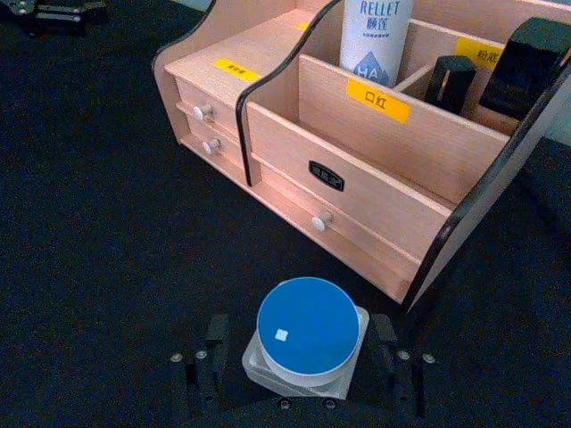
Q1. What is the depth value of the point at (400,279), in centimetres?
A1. It's 24.7 centimetres away.

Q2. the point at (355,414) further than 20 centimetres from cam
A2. no

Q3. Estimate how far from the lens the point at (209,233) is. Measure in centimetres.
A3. Looks like 29.3 centimetres.

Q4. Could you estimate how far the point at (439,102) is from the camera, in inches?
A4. The point at (439,102) sits about 8.9 inches away.

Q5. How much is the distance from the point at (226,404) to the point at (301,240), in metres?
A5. My estimate is 0.129 metres.

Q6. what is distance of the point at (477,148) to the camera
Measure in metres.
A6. Around 0.206 metres.

